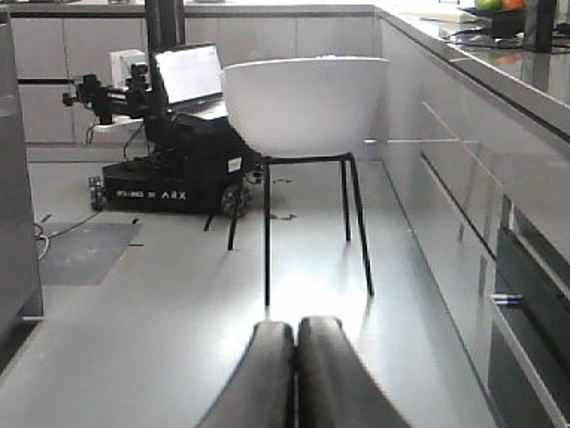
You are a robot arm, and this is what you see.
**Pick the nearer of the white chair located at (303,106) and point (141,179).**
the white chair located at (303,106)

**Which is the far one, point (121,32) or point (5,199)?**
point (121,32)

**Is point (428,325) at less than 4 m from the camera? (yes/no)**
yes

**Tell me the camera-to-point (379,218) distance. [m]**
3.15 m

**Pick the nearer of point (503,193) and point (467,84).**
point (503,193)

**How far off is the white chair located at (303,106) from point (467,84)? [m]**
0.65 m

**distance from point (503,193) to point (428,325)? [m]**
0.84 m

